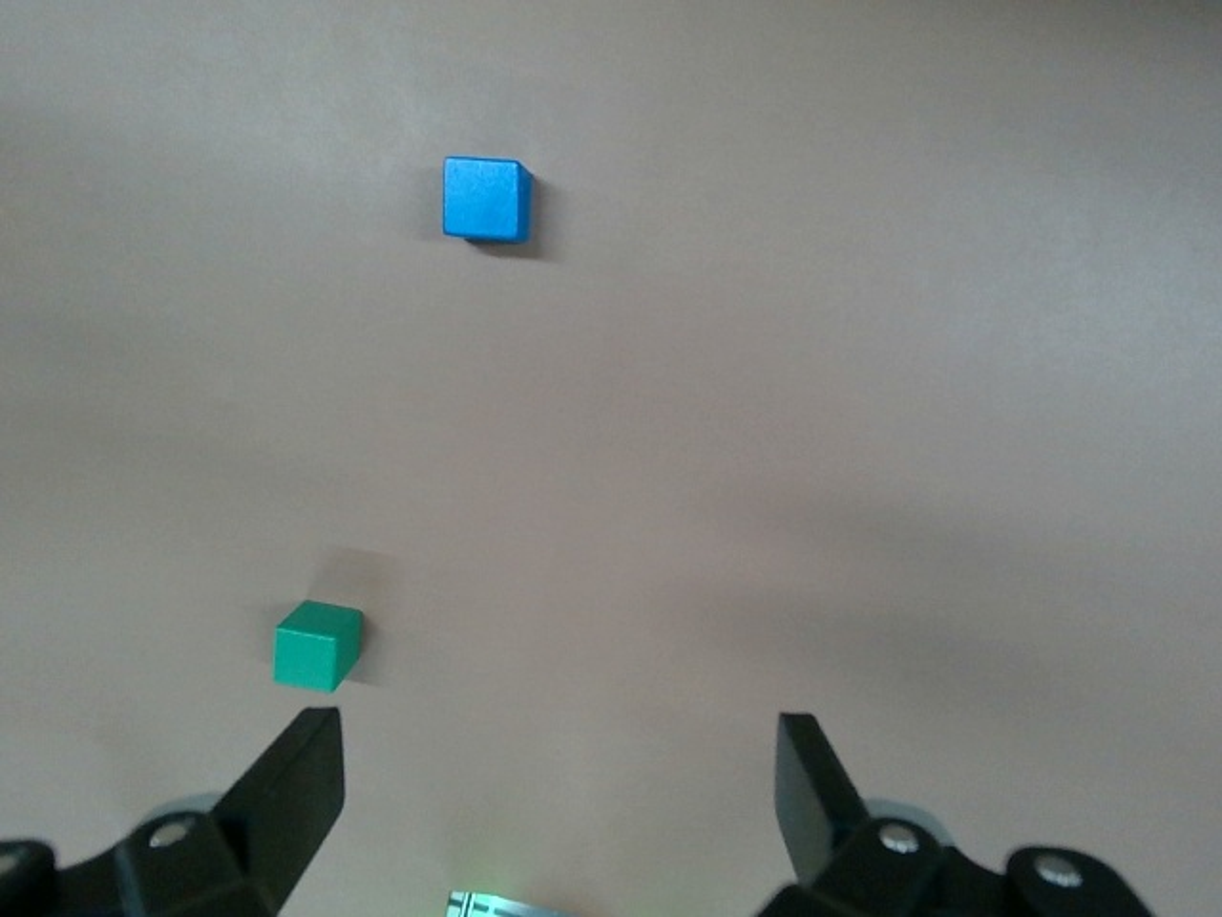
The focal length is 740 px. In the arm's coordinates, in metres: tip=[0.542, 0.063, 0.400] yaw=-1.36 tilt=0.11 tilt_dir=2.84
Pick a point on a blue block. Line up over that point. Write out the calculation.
Blue block: at (485, 209)
Spot straight below the gripper: (625, 427)
Gap right in the image ≈ -0.089 m
Gap up in the image ≈ 0.153 m
Image right, in the arm's axes = (cos(yaw), sin(yaw)) = (cos(-1.36), sin(-1.36)) = (0.209, -0.978)
Image up, in the arm's axes = (-sin(yaw), cos(yaw)) = (0.978, 0.209)
Move = gap right · image right + gap up · image up = -0.089 · (0.209, -0.978) + 0.153 · (0.978, 0.209) = (0.131, 0.119) m
New position = tip + move = (0.542, 0.063) + (0.131, 0.119) = (0.673, 0.182) m
Length of the move = √(0.131² + 0.119²) = 0.177 m
Lined up before the move (within 0.02 m)? 0.177 ≥ 0.02, so no
